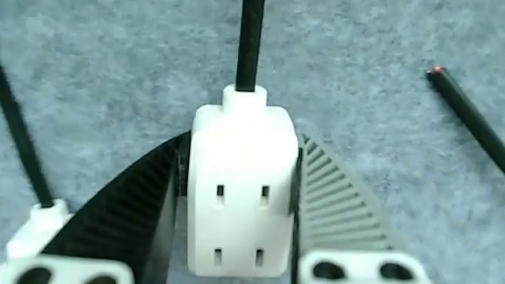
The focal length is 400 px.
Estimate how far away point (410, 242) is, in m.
0.14
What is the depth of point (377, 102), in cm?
11.7
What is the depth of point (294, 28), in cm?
10.9
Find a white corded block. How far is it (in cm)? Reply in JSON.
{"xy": [244, 142], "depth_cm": 10.5}
